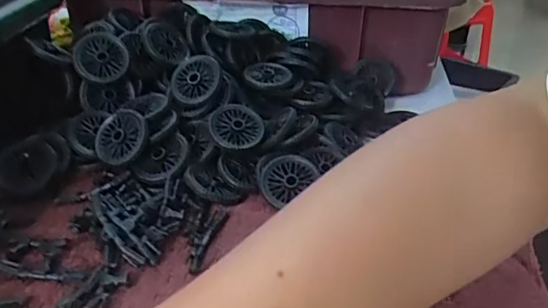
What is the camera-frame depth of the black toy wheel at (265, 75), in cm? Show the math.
Edge pixels: (243, 75), (293, 75)
Physical span across the view ≈ 3.9 cm
Span in the image = 293 − 243 = 50 px
Focal length ≈ 510 px
Depth = focal length × physical span / span in the image = 510 × 3.9 / 50 = 39.8 cm
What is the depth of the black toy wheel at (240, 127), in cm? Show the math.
Edge pixels: (208, 127), (264, 127)
Physical span across the view ≈ 3.8 cm
Span in the image = 264 − 208 = 56 px
Depth = focal length × physical span / span in the image = 510 × 3.8 / 56 = 34.6 cm
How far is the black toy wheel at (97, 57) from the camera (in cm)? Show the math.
Edge pixels: (72, 58), (130, 58)
Physical span across the view ≈ 4.1 cm
Span in the image = 130 − 72 = 58 px
Depth = focal length × physical span / span in the image = 510 × 4.1 / 58 = 36.1 cm
